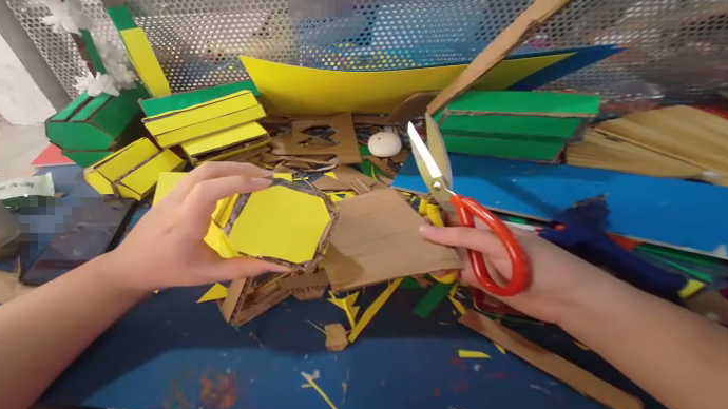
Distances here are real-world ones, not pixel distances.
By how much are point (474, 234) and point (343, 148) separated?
1.003 ft

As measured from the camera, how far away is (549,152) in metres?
0.529

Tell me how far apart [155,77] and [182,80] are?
0.824 feet

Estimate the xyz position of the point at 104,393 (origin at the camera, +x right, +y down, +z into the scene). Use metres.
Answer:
(-0.206, 0.204, 0.235)

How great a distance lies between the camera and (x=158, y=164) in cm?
41.5

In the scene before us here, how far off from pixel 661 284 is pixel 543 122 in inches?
9.68

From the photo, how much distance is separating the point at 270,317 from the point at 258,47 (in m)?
0.810

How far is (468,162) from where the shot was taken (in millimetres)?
544

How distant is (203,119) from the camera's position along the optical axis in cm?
43.0

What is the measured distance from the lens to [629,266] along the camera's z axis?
1.292 feet

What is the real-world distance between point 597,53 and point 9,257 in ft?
2.455

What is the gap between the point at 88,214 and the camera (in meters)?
0.382

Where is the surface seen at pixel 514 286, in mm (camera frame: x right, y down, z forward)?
(102, 78, 290)

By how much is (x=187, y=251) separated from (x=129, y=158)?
11.12 inches

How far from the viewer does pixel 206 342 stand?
28.0cm

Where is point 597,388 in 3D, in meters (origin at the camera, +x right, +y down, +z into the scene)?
(0.159, 0.176, 0.315)

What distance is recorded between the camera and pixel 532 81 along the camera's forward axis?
1.764ft

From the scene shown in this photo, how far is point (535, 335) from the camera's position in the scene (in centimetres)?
34.0
